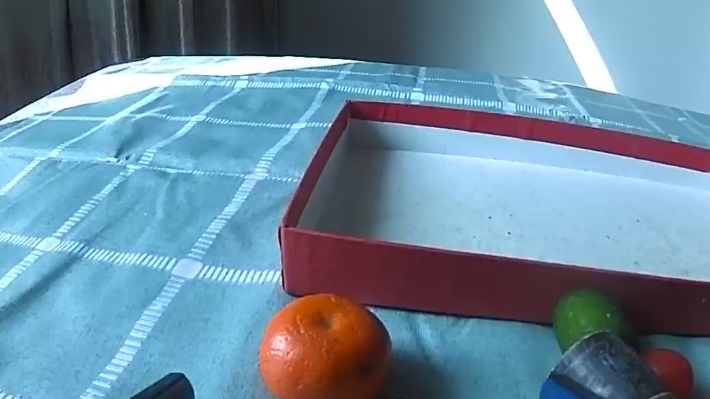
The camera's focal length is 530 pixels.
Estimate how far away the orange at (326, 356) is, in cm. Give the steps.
Real size ≈ 4.4 cm
Edges: (263, 335), (386, 376)
Size in the image = √((386 − 263)² + (376 − 335)²) = 130 px
Distance = focal length × real size / size in the image = 530 × 4.4 / 130 = 17.9 cm
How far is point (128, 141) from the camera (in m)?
0.38
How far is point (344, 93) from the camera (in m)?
0.50
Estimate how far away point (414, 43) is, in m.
1.20
